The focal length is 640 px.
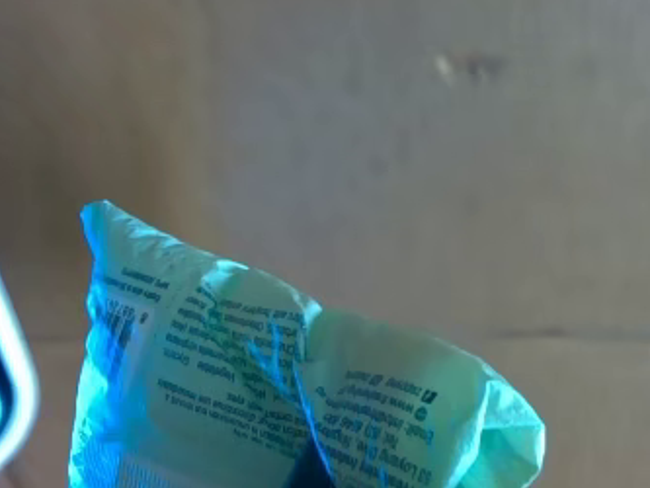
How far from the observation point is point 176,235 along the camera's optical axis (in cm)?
25.1

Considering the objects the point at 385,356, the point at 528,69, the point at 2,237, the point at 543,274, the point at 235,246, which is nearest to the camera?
the point at 385,356

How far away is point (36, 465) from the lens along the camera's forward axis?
1.038 feet

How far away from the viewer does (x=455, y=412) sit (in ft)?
0.244

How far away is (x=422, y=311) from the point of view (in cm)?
23.7

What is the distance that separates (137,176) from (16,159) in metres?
0.050

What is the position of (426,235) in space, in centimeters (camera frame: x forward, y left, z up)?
(22.4, -3.7, 0.3)

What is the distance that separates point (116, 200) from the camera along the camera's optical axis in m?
0.251

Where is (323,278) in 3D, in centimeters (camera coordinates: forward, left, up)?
(24.3, 0.0, -1.3)

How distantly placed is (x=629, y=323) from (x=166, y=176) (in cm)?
17.7

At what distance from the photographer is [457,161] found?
210 millimetres

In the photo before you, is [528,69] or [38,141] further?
[38,141]

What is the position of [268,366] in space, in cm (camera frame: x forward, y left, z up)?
(9.4, 0.8, -1.8)

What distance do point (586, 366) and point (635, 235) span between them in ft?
0.178

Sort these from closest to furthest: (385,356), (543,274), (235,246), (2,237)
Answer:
(385,356), (543,274), (235,246), (2,237)

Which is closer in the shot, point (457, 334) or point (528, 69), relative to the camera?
point (528, 69)

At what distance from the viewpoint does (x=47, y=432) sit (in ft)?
1.010

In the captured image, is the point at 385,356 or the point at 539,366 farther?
the point at 539,366

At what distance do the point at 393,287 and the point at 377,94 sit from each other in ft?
0.235

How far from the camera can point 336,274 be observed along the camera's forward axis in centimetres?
24.1

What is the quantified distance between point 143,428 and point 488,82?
0.149 meters

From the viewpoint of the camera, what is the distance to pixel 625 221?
0.663 feet

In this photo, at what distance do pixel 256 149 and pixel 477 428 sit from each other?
0.172 m
